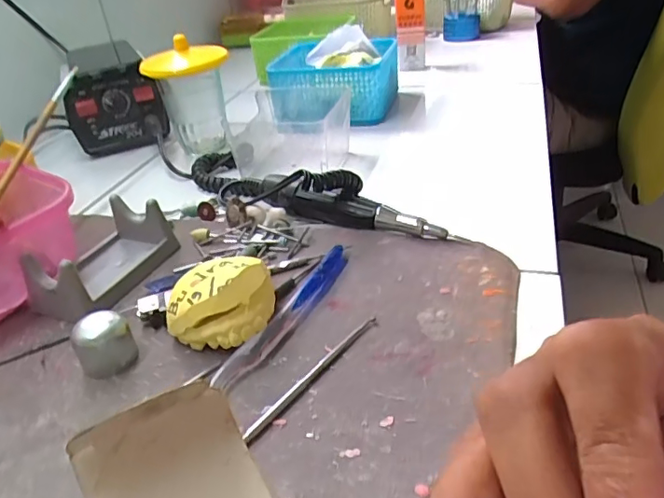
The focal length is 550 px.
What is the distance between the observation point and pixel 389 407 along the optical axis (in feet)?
0.869

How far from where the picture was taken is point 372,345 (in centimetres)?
30.1

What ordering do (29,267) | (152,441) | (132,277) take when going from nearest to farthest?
(152,441)
(29,267)
(132,277)

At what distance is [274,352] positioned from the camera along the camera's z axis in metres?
0.306

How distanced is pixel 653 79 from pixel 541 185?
0.454m

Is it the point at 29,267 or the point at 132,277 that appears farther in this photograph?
the point at 132,277

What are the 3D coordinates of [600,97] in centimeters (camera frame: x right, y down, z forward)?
(57.8, -32.7, 118.5)

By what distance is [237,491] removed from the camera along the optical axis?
0.187 metres

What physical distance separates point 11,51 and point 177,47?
226 millimetres

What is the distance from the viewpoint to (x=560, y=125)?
3.946 feet

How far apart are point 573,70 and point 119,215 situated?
3.285 ft

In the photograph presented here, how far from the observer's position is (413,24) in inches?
29.16

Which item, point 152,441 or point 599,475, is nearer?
point 599,475

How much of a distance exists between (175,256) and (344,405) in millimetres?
197

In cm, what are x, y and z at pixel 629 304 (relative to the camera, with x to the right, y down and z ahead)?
(84.0, 15.7, 155.3)

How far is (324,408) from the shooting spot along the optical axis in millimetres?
268

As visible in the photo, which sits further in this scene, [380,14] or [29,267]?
[380,14]

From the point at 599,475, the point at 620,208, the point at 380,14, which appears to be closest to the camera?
the point at 599,475

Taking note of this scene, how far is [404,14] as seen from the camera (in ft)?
2.403

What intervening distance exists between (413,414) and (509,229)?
0.729 metres

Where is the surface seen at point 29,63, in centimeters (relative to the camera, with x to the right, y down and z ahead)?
(-35.3, -21.6, 64.0)

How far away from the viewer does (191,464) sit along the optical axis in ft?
0.618
